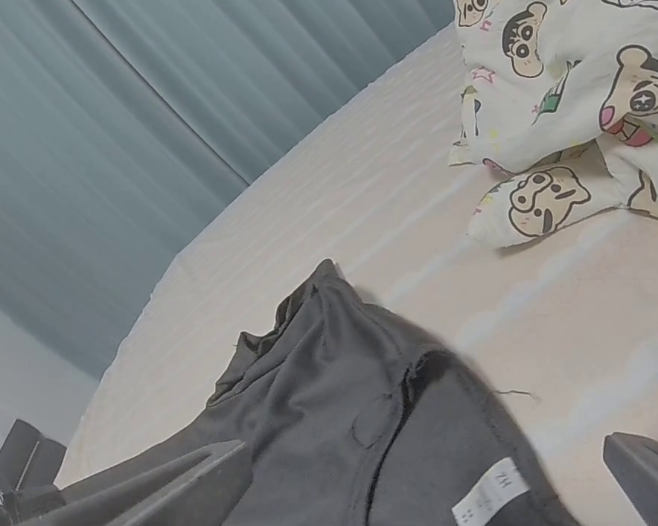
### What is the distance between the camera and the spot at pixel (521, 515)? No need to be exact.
Approximately 11 cm

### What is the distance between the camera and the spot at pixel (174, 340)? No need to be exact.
Approximately 65 cm

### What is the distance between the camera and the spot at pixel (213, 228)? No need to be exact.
Approximately 125 cm

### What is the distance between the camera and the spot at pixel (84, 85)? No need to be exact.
Approximately 142 cm

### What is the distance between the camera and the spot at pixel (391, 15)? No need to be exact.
Approximately 129 cm

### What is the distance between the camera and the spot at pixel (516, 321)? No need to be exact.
Approximately 18 cm

